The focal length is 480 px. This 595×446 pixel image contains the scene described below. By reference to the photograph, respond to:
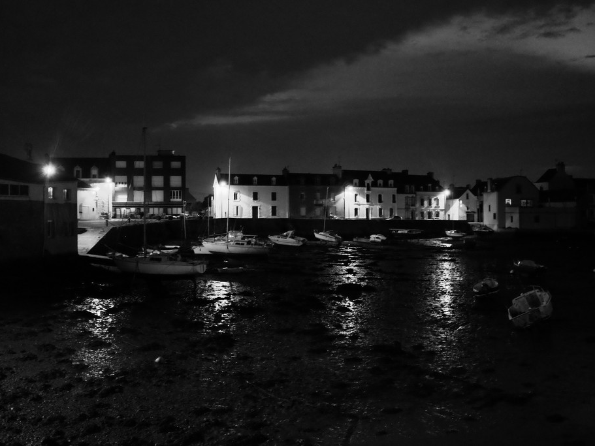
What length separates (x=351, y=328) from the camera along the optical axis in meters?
22.4

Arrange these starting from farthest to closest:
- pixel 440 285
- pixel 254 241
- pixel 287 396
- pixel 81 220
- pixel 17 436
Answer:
1. pixel 81 220
2. pixel 254 241
3. pixel 440 285
4. pixel 287 396
5. pixel 17 436

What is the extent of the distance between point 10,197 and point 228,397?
88.0ft

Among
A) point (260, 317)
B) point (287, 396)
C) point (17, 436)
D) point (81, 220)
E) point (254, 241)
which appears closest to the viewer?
point (17, 436)

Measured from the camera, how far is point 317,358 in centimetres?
1786

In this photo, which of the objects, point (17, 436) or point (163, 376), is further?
point (163, 376)

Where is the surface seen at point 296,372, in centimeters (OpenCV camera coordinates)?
(-3, 510, 1621)

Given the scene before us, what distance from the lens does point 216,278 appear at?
3659 centimetres

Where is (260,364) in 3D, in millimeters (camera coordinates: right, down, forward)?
(-1336, 5058, 16999)

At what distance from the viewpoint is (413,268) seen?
45.5m

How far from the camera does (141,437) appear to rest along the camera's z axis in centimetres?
1167

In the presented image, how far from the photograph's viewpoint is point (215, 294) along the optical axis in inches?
1190

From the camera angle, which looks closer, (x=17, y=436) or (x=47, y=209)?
(x=17, y=436)

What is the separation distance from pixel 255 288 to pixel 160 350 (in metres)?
14.5

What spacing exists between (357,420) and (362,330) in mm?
9315

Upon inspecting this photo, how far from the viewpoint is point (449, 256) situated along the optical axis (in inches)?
2211

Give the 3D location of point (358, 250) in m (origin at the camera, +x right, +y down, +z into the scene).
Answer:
(8.09, 3.64, 63.03)

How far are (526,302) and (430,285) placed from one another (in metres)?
12.2

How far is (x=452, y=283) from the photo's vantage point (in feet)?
118

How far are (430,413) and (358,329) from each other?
8918 millimetres

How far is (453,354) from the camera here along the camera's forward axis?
60.5 feet

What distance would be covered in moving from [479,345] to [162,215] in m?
63.9

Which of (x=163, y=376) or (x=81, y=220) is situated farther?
(x=81, y=220)
